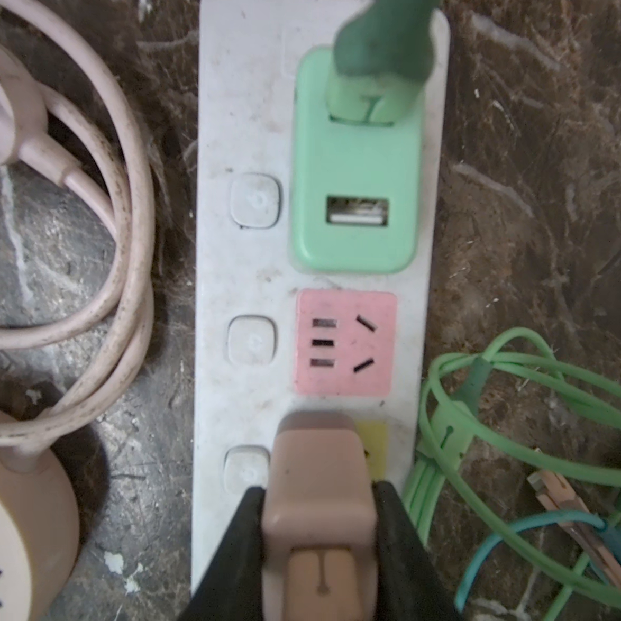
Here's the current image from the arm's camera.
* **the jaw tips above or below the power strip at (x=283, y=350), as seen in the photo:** below
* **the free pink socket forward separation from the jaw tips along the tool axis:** 4.2 cm
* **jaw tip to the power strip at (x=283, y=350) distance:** 4.3 cm
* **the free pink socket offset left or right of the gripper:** 0.9 cm right
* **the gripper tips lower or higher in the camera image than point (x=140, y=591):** higher
